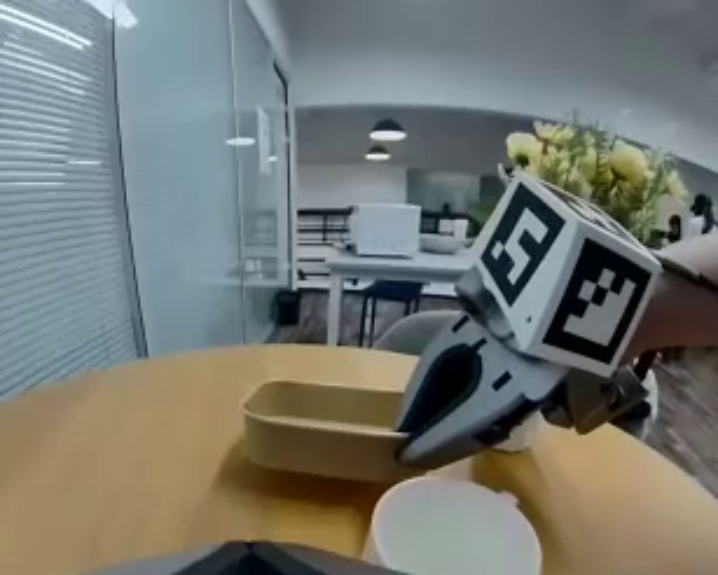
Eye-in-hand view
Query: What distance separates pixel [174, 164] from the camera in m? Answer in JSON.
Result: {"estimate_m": 1.169}
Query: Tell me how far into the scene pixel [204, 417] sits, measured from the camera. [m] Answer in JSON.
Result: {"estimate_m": 0.369}
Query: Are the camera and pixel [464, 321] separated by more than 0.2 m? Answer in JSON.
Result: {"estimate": true}
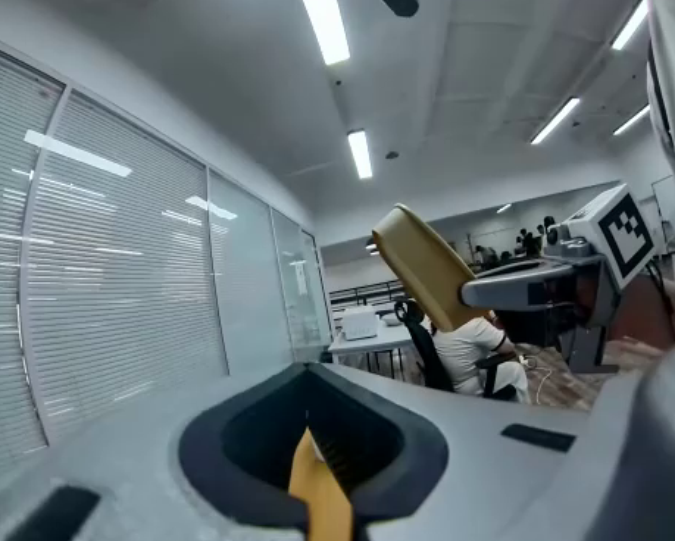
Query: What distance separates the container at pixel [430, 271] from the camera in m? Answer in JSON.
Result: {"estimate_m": 0.226}
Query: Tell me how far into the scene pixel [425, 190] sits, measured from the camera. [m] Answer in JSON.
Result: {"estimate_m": 4.223}
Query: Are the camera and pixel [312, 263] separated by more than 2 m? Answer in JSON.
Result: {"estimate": true}
